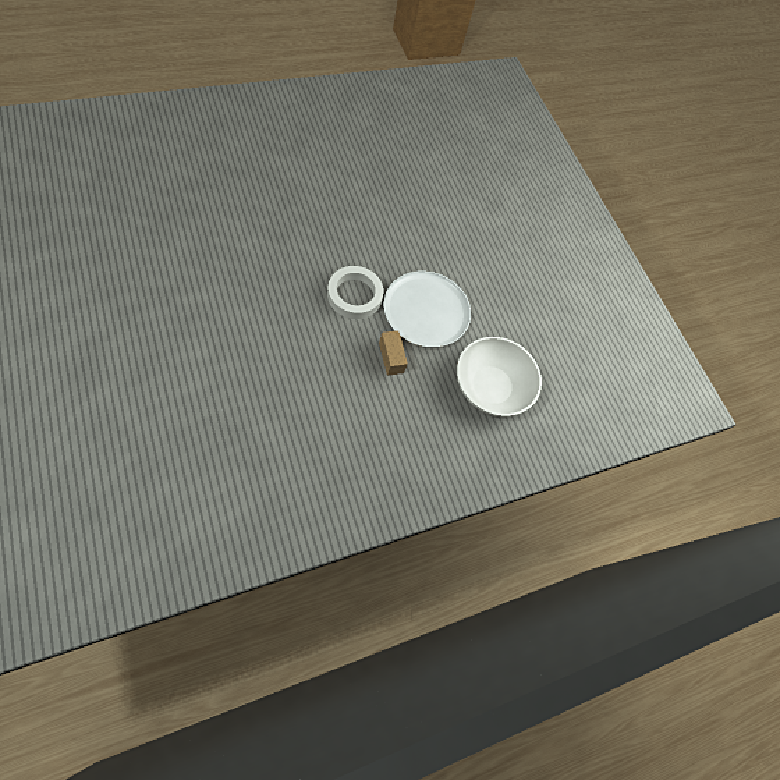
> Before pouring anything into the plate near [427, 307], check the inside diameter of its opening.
0.172 meters
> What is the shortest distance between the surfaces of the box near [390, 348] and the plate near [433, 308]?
0.009 meters
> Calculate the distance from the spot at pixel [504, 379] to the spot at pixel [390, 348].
0.234 meters
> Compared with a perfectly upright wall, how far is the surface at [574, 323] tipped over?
90°
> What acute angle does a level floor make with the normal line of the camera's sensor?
64°
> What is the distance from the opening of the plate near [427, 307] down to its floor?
0.009 meters
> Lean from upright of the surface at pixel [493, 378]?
90°
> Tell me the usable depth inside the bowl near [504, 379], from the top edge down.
0.043 meters
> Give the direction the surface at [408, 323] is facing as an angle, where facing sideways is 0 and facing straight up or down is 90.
90°
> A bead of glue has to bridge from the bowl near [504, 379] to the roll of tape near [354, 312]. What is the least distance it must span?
0.187 meters
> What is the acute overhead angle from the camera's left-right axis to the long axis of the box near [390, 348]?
77°
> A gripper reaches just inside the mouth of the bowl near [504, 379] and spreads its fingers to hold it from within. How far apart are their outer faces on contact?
0.154 meters
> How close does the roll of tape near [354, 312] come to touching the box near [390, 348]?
0.060 meters
